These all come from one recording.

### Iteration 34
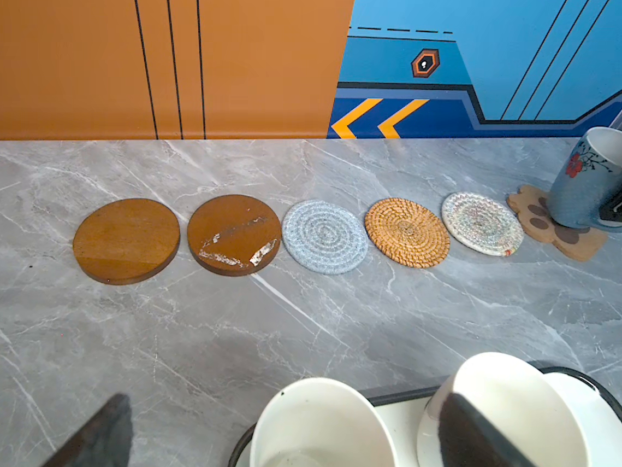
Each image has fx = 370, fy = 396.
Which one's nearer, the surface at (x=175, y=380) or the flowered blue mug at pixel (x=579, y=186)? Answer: The surface at (x=175, y=380)
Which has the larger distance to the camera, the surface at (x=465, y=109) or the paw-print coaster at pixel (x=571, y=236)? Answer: The surface at (x=465, y=109)

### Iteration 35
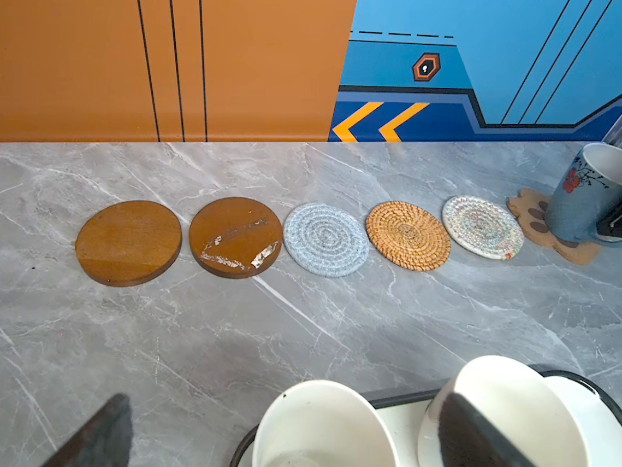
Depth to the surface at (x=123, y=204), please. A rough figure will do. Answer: 425 millimeters
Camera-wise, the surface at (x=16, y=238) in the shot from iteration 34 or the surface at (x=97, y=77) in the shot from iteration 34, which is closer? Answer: The surface at (x=16, y=238) in the shot from iteration 34
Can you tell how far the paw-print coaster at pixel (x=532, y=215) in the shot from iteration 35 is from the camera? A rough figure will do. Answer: 539 millimeters
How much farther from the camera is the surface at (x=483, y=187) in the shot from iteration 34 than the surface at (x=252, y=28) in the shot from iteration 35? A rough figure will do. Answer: 102 millimeters
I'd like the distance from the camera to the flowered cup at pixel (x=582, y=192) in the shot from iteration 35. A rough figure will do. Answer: 462 millimeters
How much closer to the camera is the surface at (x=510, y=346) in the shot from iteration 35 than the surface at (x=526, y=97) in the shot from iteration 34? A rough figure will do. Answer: 246 millimeters
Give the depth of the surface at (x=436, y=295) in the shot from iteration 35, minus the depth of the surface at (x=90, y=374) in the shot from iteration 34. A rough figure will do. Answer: 119 millimeters
